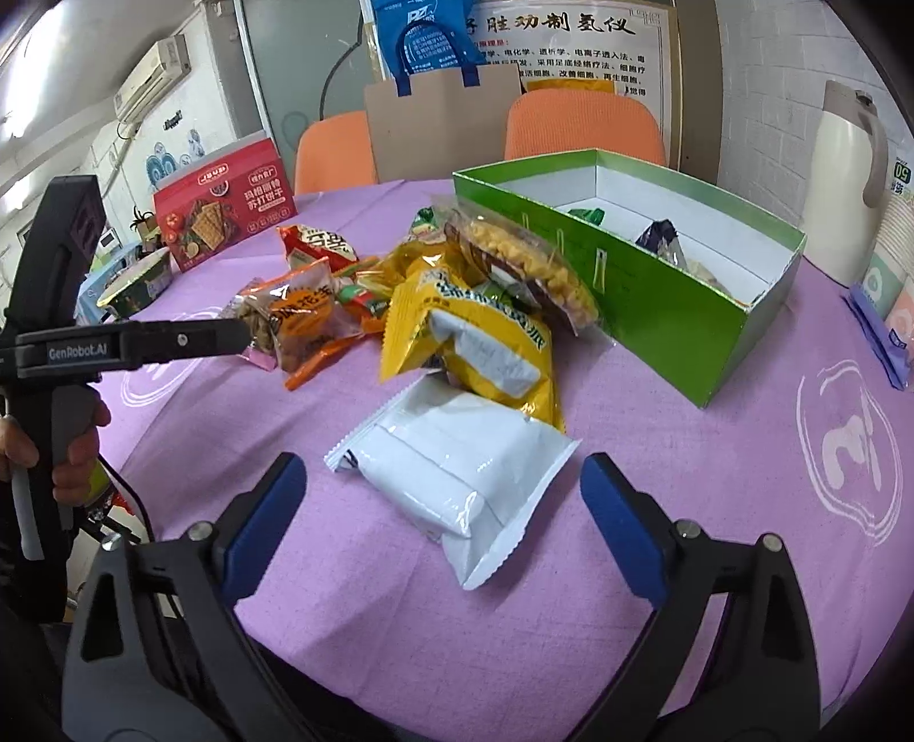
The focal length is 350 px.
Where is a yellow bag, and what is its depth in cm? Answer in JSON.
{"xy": [493, 346], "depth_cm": 14.6}
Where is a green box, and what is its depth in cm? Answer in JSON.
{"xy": [693, 333], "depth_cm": 14.4}
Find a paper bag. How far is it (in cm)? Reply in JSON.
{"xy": [439, 122], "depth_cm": 74.8}
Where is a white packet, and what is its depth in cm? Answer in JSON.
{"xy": [468, 464], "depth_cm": 12.7}
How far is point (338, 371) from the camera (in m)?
0.226
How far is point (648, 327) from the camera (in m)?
0.175
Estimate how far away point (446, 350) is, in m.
0.152
